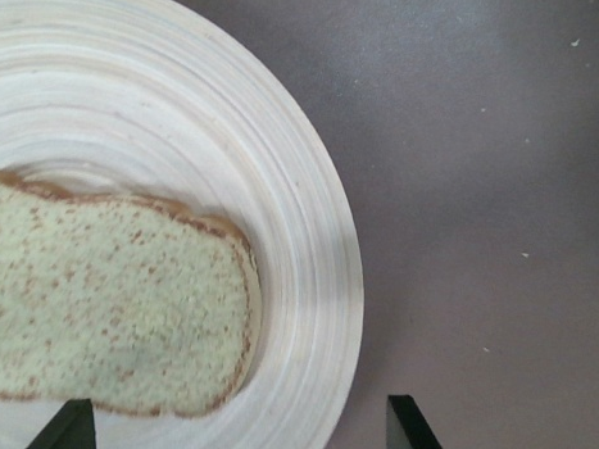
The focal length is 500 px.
camera depth of the surface at (x=417, y=190): 0.26 meters
3D distance between the surface at (x=22, y=7) and the surface at (x=177, y=350): 0.17 meters
the surface at (x=207, y=204) depth value: 0.24 meters
